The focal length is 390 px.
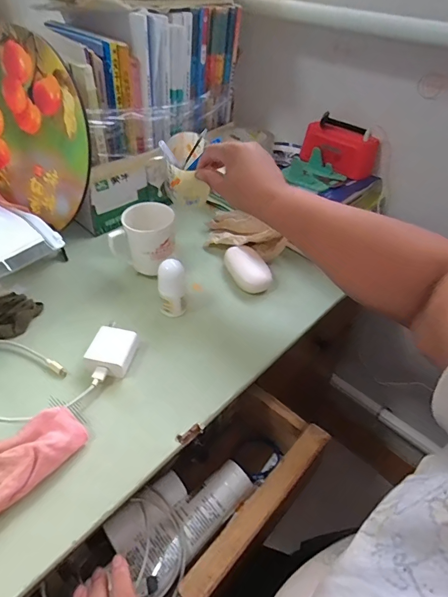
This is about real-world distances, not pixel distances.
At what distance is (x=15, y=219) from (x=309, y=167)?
48.8cm

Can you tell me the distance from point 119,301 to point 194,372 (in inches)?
6.24

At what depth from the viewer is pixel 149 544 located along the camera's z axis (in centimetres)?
46.3

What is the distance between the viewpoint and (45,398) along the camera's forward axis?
447 millimetres

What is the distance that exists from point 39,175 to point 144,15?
271 millimetres

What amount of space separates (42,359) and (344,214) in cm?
39.2

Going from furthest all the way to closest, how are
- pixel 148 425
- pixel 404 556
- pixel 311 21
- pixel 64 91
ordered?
pixel 311 21
pixel 64 91
pixel 148 425
pixel 404 556

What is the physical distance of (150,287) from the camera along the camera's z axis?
580 mm

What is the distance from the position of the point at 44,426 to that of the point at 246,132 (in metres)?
0.611

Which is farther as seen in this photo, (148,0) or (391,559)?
(148,0)

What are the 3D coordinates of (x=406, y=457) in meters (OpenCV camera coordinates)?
(0.478, 0.416, 1.038)

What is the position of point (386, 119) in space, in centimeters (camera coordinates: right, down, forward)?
(30.6, -33.7, 72.7)

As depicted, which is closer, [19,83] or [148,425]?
[148,425]

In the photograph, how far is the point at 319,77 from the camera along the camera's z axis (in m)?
0.731

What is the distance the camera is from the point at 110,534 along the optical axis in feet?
1.543

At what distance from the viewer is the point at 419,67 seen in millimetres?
585

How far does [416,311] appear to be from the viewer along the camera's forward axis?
0.399 metres

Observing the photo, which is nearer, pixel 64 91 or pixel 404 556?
pixel 404 556

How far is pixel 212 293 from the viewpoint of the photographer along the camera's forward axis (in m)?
0.584

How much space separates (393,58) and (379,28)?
0.056m

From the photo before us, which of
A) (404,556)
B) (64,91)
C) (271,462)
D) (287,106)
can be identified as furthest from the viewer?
(287,106)

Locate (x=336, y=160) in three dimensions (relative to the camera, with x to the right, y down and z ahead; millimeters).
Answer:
(201, -249, 697)

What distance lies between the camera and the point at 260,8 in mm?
667
